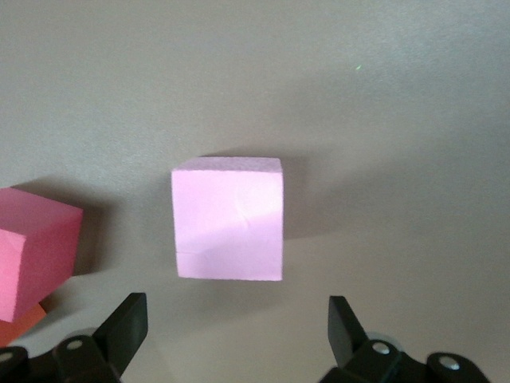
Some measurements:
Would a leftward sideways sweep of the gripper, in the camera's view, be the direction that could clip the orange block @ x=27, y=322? Yes
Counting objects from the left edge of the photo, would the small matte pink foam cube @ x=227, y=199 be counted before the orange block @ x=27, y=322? No
